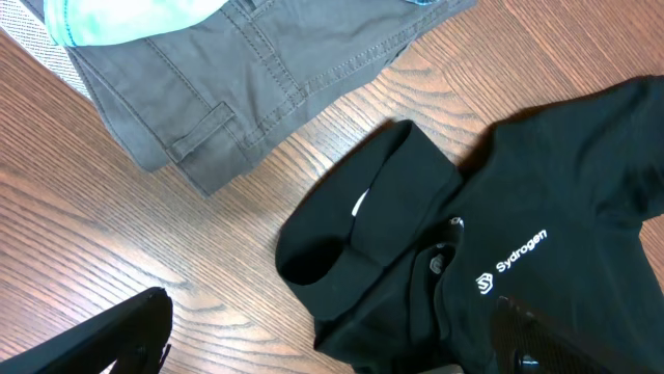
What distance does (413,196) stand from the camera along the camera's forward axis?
295 millimetres

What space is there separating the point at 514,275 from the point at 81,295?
0.41 meters

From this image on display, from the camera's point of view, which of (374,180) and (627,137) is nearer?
(374,180)

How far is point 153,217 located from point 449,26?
1.002ft

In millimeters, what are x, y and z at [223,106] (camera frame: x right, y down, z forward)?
(-70, -52, 214)

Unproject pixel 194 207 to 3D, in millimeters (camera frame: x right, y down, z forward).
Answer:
(-118, 16, 285)

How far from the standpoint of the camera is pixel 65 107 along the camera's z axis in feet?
0.84

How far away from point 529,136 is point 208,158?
286 millimetres

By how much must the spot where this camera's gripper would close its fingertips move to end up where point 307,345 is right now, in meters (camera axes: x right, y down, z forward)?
(-0.025, 0.119, 0.231)

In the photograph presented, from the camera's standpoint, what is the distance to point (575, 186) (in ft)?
1.12

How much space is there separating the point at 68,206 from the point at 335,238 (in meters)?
0.22

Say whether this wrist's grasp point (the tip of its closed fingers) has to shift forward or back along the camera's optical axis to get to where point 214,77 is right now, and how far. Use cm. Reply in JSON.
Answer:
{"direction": "forward", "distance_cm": 11.7}

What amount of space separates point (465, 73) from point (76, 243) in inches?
14.41

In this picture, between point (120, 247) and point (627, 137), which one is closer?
point (120, 247)

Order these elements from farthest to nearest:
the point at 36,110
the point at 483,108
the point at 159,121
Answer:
1. the point at 483,108
2. the point at 36,110
3. the point at 159,121

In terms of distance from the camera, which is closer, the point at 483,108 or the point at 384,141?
the point at 384,141

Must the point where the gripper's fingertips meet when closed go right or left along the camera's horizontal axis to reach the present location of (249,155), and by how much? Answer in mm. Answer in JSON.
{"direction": "left", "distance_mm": 55}

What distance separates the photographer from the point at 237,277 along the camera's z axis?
0.30 meters

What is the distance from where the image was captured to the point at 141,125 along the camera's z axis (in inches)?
8.20

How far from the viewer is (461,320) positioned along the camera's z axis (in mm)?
327

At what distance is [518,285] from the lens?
13.89 inches

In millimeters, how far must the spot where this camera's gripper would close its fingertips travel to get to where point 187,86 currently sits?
175

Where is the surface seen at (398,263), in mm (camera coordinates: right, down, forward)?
(59, 68, 305)

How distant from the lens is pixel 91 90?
0.20 m

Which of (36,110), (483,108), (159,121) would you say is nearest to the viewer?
(159,121)

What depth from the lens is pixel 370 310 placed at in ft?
0.99

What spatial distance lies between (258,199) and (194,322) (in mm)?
127
